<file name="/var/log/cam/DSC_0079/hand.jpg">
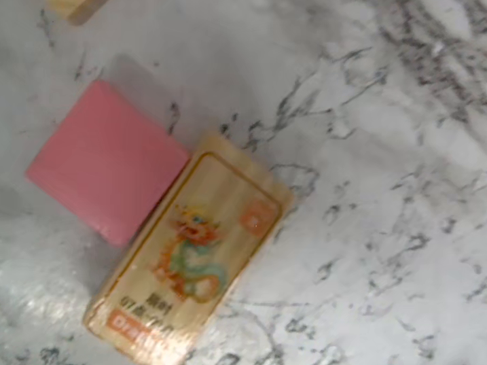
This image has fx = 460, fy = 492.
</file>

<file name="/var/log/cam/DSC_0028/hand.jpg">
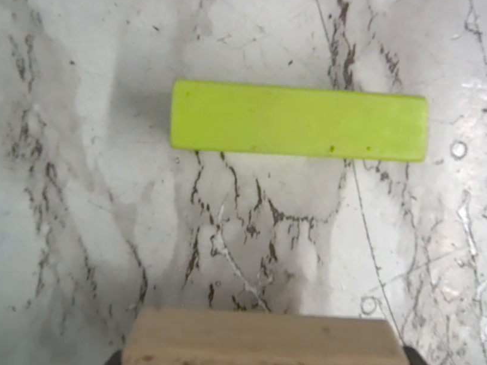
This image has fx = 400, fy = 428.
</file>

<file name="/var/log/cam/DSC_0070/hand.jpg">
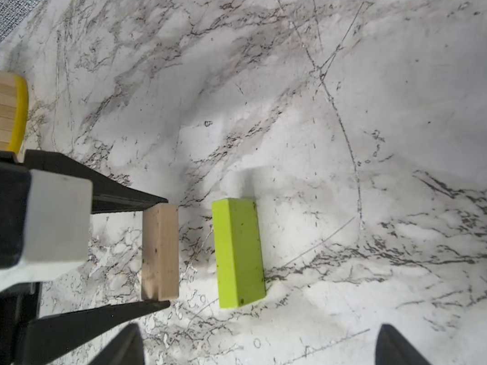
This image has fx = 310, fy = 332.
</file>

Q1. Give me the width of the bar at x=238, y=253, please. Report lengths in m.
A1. 0.030 meters.

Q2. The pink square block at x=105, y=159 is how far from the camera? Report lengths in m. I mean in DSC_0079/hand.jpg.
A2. 0.116 meters.

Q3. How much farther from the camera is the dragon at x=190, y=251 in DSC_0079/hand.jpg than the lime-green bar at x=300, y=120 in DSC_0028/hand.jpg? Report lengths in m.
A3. 0.029 meters.

